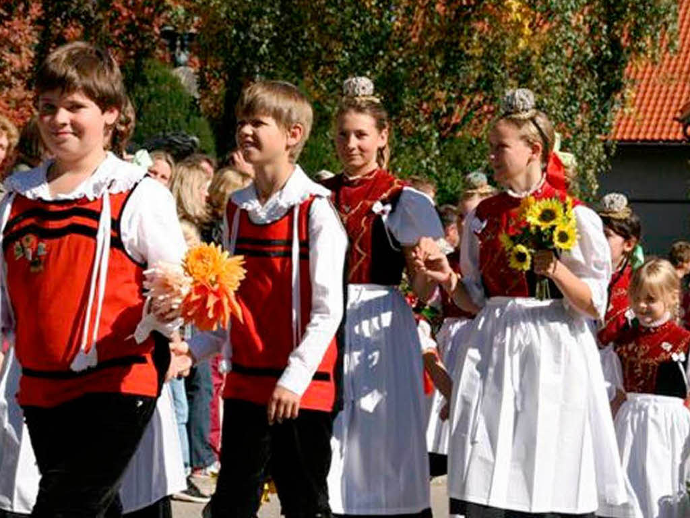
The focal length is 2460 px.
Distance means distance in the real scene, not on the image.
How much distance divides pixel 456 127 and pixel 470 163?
0.48m

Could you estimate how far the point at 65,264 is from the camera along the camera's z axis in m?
7.73

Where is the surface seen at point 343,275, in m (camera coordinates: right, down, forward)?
(-0.01, 0.06, 9.02)

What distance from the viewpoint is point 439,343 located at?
1595 cm

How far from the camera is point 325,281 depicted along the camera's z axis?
883cm

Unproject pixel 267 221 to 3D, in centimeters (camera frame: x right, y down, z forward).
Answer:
(-29, -14, 910)

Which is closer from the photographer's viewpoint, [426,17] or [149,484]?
[149,484]

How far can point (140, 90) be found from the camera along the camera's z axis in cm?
2777

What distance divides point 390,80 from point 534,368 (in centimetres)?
1753

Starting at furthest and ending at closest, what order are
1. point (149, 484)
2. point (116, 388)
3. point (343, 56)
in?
point (343, 56) > point (149, 484) > point (116, 388)

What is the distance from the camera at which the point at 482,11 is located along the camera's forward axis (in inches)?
1103

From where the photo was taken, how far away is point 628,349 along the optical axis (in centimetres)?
1360

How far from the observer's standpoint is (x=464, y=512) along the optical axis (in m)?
10.9

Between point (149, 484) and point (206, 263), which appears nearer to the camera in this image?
point (206, 263)

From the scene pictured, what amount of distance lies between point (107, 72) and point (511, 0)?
20.3m

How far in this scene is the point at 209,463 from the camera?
1531 centimetres

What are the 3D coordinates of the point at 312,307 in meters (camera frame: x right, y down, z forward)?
(-0.12, 0.17, 8.85)

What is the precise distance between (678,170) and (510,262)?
56.6 metres

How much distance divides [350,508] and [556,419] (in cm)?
97

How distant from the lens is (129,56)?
30642 mm

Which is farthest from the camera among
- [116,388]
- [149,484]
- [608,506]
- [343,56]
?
[343,56]

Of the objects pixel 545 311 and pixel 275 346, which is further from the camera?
pixel 545 311

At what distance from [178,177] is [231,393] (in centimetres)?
520
